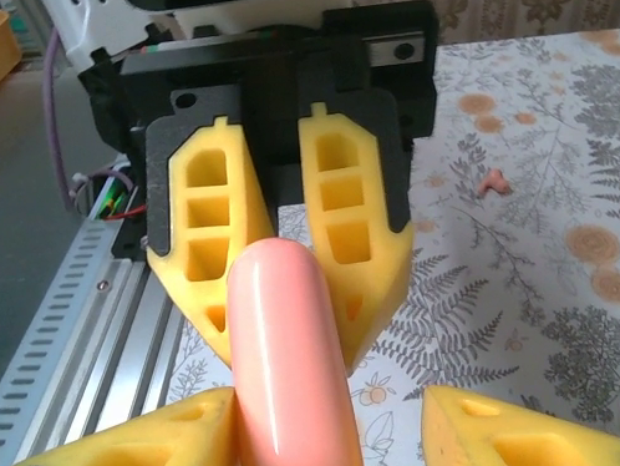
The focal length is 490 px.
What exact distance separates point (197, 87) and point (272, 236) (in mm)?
51

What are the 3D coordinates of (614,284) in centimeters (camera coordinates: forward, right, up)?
(34.4, 22.2, -3.8)

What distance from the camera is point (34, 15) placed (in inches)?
24.55

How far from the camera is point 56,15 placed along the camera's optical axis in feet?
1.159

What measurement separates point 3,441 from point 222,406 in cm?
33.5

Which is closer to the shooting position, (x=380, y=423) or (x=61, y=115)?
(x=380, y=423)

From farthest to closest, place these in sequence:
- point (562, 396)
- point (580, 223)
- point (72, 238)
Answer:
point (72, 238) → point (580, 223) → point (562, 396)

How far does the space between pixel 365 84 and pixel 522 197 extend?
1.087 feet

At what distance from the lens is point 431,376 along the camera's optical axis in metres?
0.319

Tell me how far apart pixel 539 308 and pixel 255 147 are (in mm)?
270

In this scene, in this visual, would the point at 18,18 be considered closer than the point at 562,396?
No

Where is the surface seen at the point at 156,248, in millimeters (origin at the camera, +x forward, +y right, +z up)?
(122, -38, -4)

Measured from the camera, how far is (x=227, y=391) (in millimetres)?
90

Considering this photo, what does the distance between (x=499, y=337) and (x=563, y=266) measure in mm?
84

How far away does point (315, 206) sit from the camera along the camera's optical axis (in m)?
0.121

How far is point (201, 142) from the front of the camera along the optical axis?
0.129 metres

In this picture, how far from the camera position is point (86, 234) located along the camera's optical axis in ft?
1.533

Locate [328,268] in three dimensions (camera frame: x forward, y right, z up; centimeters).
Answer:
(11.7, 0.4, -0.8)

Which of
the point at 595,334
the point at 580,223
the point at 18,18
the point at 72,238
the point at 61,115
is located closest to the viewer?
the point at 595,334

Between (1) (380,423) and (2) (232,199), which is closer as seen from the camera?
(2) (232,199)

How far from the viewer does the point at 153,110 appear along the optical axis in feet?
0.506

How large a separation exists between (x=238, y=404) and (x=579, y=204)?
0.400m

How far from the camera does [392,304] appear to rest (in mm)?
118
